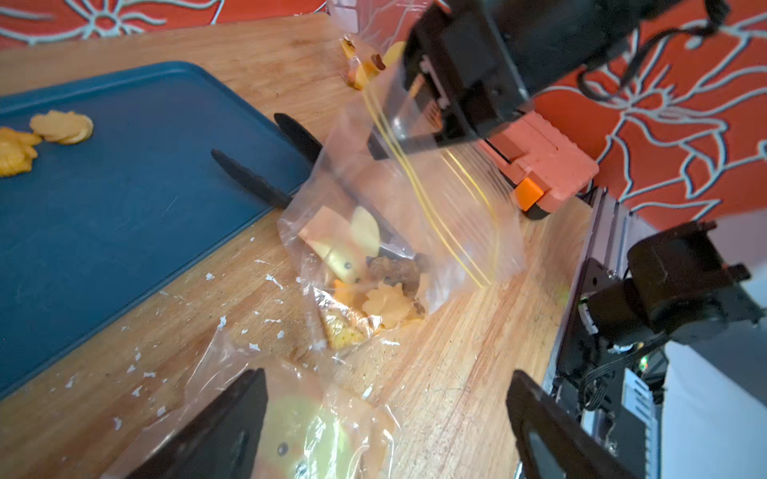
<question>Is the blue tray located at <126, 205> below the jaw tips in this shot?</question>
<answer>no</answer>
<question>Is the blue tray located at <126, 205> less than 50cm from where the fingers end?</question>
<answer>yes</answer>
